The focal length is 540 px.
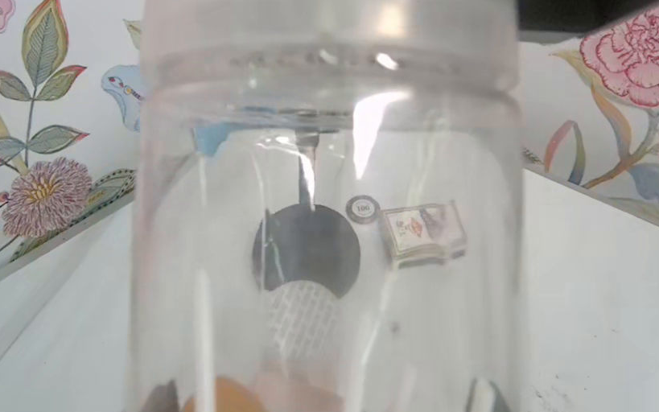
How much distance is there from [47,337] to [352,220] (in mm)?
481

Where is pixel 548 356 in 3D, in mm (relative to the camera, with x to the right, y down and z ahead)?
(181, 112, 476)

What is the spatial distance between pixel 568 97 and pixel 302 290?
27.45 inches

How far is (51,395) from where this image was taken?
43.3cm

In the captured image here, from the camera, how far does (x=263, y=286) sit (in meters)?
0.062

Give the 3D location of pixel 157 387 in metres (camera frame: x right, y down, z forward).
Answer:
(-0.020, 0.019, 0.067)

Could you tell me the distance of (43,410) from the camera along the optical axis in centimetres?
42.5

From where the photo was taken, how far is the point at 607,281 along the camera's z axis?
540mm

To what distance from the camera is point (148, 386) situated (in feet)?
0.222

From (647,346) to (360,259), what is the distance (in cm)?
51.3

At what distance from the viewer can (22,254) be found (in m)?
0.558

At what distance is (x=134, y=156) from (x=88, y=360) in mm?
243

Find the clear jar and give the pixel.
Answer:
(330, 224)

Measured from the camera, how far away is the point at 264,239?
62mm

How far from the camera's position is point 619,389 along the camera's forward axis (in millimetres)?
457
